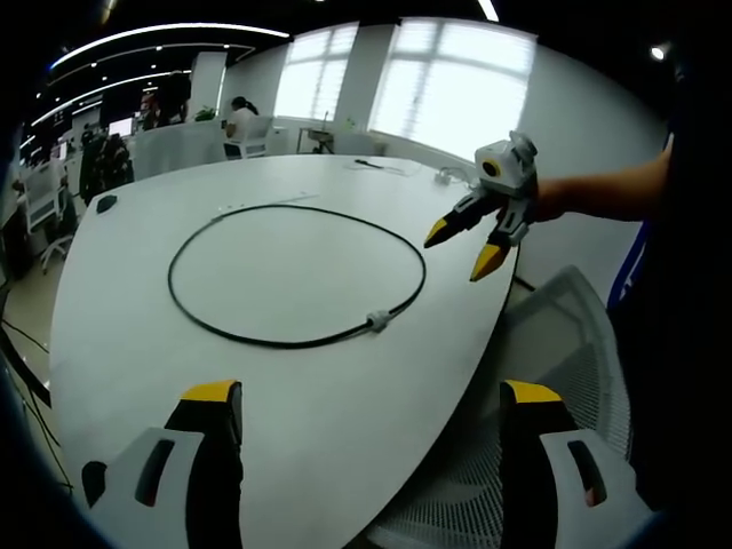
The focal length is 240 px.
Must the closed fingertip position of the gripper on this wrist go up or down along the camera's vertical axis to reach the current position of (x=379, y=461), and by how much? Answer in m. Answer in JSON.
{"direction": "down", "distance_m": 0.110}

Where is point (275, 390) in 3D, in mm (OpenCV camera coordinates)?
(-96, 113, 212)

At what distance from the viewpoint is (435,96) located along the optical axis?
213.2 centimetres

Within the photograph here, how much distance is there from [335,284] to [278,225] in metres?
0.22

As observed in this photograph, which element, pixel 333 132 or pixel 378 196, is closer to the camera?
pixel 378 196

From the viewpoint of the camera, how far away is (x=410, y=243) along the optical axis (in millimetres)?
543

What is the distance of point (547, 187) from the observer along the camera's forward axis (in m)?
0.26

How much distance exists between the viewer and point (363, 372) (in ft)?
0.84

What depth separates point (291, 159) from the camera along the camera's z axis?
108.1cm

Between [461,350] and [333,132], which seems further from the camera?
[333,132]

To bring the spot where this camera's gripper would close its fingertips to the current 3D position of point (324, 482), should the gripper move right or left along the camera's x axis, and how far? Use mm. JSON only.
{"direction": "left", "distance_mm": 43}

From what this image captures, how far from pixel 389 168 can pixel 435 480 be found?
4.883 ft

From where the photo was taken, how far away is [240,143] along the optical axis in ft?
7.47

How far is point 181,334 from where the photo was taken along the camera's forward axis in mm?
221

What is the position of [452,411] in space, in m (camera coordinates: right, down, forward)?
(0.093, 0.151, 0.235)

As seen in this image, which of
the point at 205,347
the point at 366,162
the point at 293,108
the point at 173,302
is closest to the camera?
the point at 205,347

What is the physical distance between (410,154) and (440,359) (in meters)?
2.84

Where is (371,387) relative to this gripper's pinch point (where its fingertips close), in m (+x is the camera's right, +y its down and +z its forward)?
(-0.003, 0.059, 0.128)

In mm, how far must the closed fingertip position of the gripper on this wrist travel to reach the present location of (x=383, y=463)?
128

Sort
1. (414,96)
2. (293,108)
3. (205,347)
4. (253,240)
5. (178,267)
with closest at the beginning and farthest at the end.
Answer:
(205,347) < (178,267) < (253,240) < (414,96) < (293,108)

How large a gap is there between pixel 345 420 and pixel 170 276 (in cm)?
33.2

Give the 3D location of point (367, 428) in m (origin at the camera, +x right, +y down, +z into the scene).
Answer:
(-0.002, 0.146, 0.204)

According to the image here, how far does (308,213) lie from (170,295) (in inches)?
14.89

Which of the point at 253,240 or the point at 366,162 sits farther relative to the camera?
the point at 366,162

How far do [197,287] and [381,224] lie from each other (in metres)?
0.45

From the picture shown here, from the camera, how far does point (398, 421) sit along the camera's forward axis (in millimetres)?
216

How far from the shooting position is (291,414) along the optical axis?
197 mm
